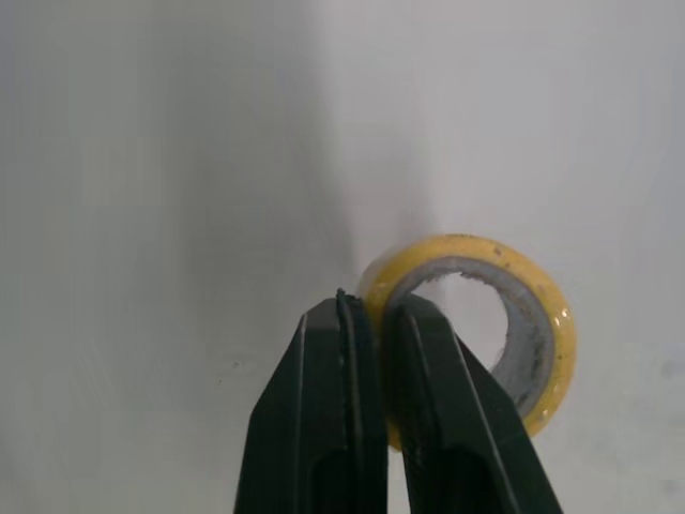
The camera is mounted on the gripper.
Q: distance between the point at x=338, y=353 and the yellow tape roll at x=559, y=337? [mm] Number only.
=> 48
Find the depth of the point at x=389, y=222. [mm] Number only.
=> 135
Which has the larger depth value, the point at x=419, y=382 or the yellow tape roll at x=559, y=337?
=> yellow tape roll at x=559, y=337
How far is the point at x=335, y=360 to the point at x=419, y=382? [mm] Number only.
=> 14
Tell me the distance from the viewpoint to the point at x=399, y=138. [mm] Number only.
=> 131
